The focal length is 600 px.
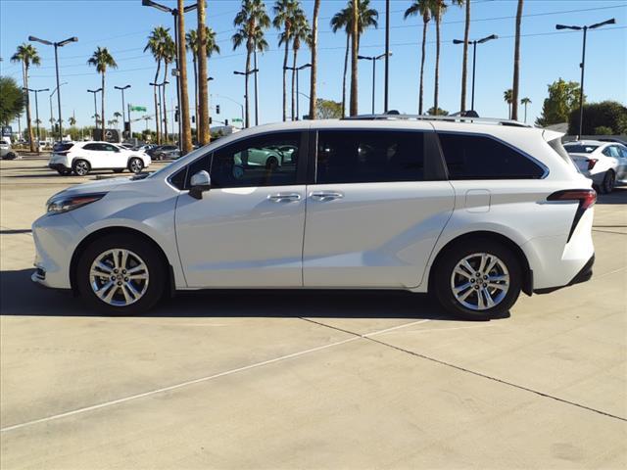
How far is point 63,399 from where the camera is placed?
147 inches

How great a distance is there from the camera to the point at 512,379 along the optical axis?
3.99 m

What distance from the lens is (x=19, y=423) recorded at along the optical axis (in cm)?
342

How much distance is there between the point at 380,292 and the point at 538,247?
1.39m

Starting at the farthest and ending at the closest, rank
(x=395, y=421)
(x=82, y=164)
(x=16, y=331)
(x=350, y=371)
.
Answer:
(x=82, y=164) → (x=16, y=331) → (x=350, y=371) → (x=395, y=421)

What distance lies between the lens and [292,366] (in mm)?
4219

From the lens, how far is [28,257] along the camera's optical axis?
8133 mm

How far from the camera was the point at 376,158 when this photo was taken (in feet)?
17.1

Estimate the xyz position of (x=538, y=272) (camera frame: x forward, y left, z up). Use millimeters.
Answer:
(5156, -1921, -322)

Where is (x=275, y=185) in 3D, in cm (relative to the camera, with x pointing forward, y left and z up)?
(521, 33, 43)

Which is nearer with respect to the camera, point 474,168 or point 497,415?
point 497,415

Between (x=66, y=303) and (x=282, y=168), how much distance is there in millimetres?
2544

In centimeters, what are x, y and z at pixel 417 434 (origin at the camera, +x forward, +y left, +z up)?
(327, -56, -108)

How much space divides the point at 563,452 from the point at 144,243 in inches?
145

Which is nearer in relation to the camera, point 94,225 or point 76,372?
point 76,372

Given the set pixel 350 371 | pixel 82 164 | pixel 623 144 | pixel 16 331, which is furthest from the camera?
pixel 82 164

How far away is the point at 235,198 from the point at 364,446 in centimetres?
266

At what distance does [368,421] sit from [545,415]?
1.02m

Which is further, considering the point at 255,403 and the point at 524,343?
the point at 524,343

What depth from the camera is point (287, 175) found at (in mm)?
5230

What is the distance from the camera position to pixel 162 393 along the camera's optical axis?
150 inches

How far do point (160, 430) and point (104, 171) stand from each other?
2935cm

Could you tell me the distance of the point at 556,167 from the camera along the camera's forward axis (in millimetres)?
5227
